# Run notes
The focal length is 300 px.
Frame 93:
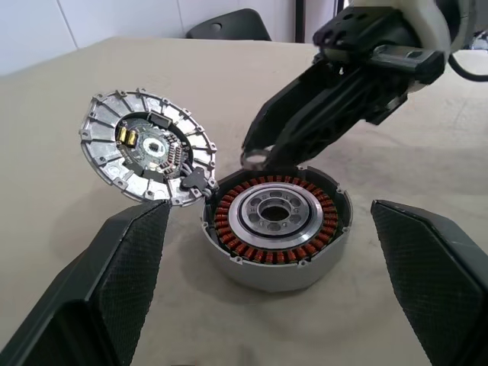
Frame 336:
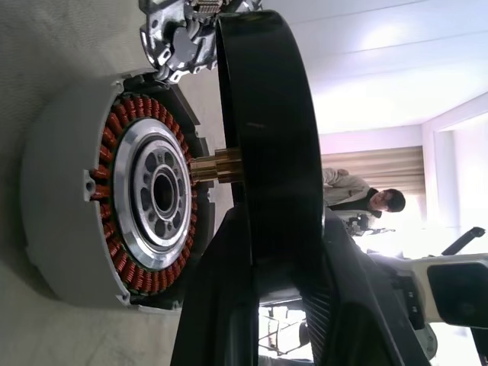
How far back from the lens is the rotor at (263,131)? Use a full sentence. The rotor at (263,131) appears at a camera distance of 2.3 in.
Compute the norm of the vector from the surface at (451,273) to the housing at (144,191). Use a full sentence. distance from the surface at (451,273) to the housing at (144,191) is roughly 8.0 in
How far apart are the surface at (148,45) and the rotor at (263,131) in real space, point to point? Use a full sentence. As the crow flies, the surface at (148,45) to the rotor at (263,131) is 2.7 in.
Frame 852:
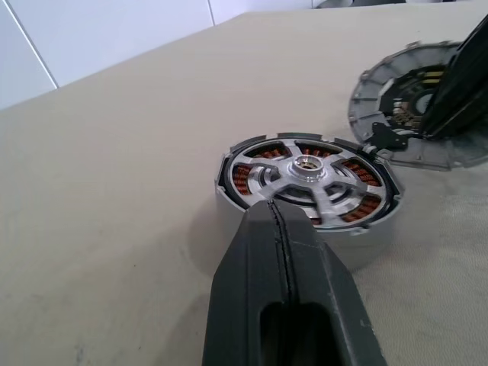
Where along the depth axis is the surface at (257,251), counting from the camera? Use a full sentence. The surface at (257,251) lies at roughly 2.6 in from the camera.
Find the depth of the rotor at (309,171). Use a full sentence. The camera's distance to the rotor at (309,171) comes out to 5.6 in.
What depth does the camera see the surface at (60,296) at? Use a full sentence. From the lens, the surface at (60,296) is about 6.2 in away.
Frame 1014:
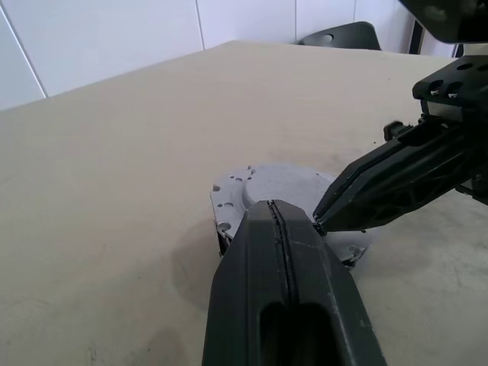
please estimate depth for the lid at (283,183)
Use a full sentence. From the viewpoint of this photo, the lid at (283,183) is 6.8 in away.
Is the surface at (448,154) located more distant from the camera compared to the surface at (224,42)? no
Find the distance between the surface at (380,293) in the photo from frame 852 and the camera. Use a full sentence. Relative to the camera, the surface at (380,293) in the photo from frame 852 sits at a depth of 5.3 in.
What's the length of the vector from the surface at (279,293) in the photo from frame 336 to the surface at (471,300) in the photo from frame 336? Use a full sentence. Going straight from the surface at (279,293) in the photo from frame 336 to the surface at (471,300) in the photo from frame 336 covers 7.4 in.
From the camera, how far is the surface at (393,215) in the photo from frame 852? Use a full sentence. The distance between the lens and the surface at (393,215) in the photo from frame 852 is 5.0 in.
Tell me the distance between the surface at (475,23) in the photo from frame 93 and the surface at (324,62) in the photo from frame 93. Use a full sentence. Taking depth into account, the surface at (475,23) in the photo from frame 93 and the surface at (324,62) in the photo from frame 93 are 3.4 in apart.
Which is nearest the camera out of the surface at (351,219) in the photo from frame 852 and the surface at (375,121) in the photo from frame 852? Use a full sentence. For the surface at (351,219) in the photo from frame 852 versus the surface at (375,121) in the photo from frame 852, closer to the camera is the surface at (351,219) in the photo from frame 852.
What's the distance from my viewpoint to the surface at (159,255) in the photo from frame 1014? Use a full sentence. Looking through the camera, the surface at (159,255) in the photo from frame 1014 is about 7.8 in away.
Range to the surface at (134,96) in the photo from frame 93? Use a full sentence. The range from the camera to the surface at (134,96) in the photo from frame 93 is 7.7 in.
